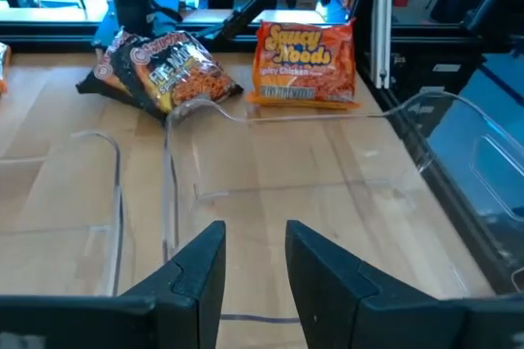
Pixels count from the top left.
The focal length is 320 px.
- Would moving the orange-red packet at [303, 63] a bit to the right, as the camera sees it, bring it sideways closer to the dark brown Maruchan noodle packet at [171, 74]?
- No
- Would swinging the camera right bring the dark brown Maruchan noodle packet at [171, 74] closer to the middle of the image?
- No
